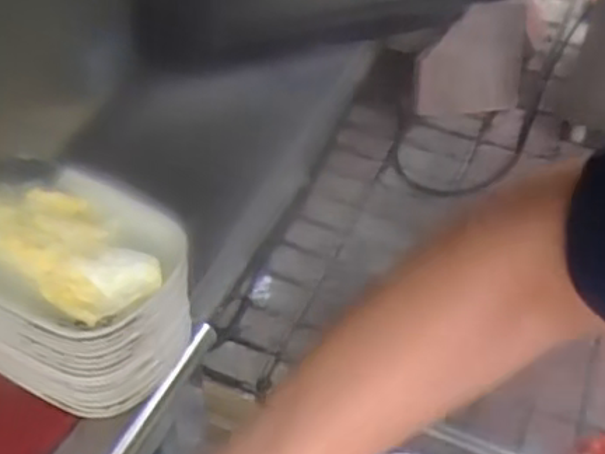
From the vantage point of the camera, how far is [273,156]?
1.513 meters

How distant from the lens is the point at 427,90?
1.534 m

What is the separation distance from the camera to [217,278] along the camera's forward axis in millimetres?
1449

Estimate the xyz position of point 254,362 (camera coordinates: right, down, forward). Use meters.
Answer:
(-0.082, 0.228, 1.387)

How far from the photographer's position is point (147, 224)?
0.595 metres

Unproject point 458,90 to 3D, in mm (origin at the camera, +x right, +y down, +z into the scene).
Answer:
(292, -255, 1542)

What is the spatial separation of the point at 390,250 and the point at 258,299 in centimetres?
25.1

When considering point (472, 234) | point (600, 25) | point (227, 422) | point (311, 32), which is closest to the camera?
point (472, 234)

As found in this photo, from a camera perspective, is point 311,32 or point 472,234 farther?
point 311,32

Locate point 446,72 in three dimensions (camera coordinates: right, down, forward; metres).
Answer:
(0.261, -0.281, 1.502)

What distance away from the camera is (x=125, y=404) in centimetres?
57.2

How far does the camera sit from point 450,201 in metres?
1.469

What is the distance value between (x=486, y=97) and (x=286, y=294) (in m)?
0.539

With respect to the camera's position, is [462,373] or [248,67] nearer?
[462,373]

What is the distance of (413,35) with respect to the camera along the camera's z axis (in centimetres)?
147.8

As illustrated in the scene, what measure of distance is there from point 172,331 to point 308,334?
862mm

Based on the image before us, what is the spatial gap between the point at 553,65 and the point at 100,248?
1190mm

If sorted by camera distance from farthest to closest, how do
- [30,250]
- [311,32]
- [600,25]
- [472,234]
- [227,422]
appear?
[311,32] > [600,25] > [227,422] > [30,250] > [472,234]

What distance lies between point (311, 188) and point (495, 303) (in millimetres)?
1168

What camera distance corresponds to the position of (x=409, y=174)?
1.534m

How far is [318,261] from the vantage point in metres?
1.489

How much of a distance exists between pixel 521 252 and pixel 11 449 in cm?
39.6
